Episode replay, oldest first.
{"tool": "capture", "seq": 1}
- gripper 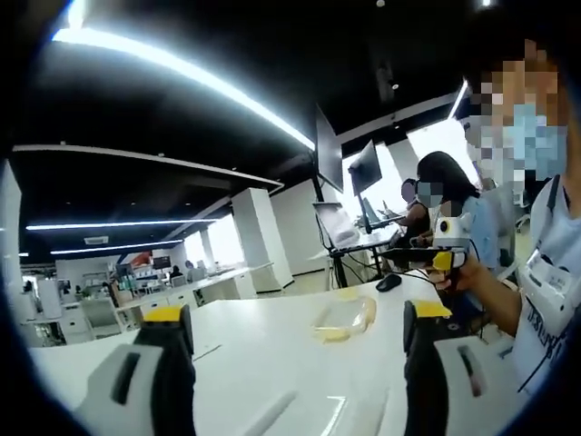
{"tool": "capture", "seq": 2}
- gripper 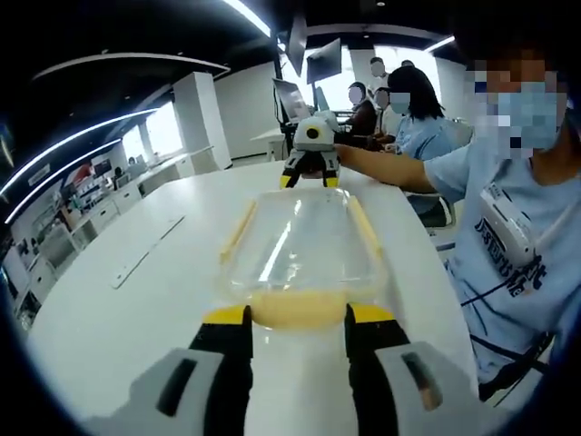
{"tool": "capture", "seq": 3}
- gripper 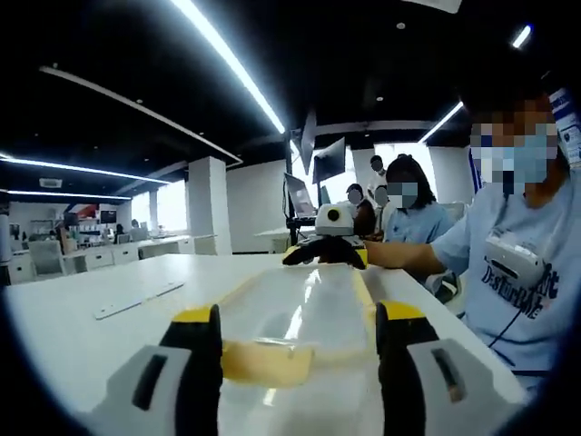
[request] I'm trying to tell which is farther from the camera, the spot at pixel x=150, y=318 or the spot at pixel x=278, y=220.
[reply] The spot at pixel x=278, y=220 sits farther back.
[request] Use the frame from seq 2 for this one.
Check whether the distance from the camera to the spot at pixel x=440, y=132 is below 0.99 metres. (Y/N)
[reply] Y.
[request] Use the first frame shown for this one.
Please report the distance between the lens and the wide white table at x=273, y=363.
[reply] It's about 0.32 metres away.
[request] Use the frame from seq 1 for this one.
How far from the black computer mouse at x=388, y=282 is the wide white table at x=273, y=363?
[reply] Somewhere around 0.42 metres.
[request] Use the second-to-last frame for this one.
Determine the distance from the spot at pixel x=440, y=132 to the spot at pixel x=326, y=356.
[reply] Roughly 0.83 metres.
